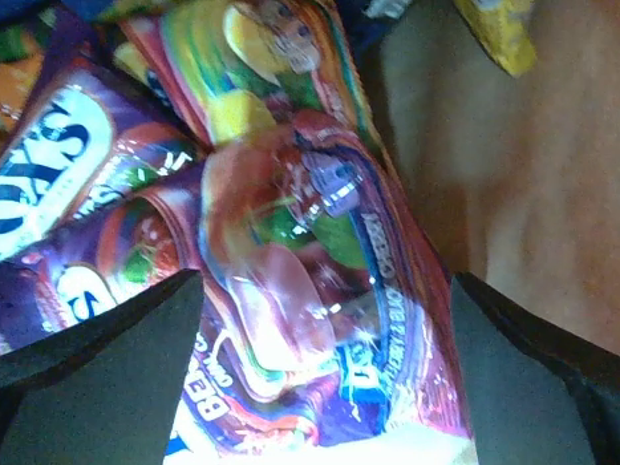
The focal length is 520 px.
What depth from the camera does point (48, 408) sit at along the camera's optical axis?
0.251 feet

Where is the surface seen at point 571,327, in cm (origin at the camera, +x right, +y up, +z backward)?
(9.7, -3.5, -18.5)

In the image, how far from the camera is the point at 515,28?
0.194 m

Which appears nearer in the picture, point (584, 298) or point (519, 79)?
point (584, 298)

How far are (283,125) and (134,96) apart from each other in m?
0.067

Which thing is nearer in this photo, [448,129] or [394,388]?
[394,388]

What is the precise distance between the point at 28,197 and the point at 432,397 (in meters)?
0.178

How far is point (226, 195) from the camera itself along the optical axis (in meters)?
0.187

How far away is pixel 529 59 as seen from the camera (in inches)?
8.19

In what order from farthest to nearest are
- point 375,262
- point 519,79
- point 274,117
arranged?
point 519,79, point 274,117, point 375,262

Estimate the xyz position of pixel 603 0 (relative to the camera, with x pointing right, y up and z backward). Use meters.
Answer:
(0.122, 0.096, -0.201)

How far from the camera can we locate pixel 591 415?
63mm

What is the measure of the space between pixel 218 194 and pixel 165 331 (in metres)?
0.074

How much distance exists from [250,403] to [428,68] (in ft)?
0.536

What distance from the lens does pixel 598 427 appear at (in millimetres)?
62

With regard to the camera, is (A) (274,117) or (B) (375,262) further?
(A) (274,117)

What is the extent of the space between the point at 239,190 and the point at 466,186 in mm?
96

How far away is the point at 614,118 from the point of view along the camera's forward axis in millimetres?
191

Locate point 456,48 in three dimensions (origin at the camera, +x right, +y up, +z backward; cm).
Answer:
(6.7, 8.4, -22.9)

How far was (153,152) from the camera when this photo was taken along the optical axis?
209mm

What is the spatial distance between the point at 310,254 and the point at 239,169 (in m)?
0.042

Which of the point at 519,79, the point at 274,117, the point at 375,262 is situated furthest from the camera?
the point at 519,79

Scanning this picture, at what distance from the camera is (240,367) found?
0.179 m
